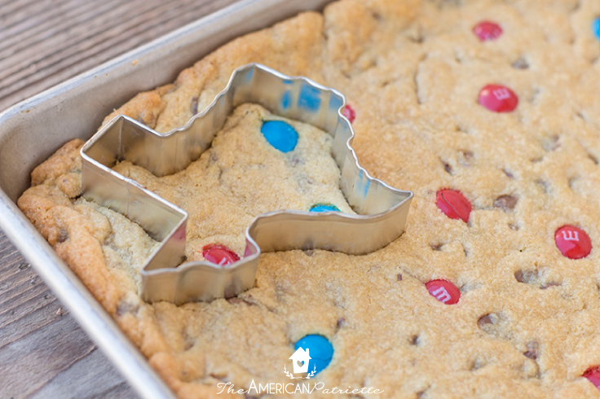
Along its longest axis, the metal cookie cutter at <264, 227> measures 4 in.
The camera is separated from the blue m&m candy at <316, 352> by 12 in.
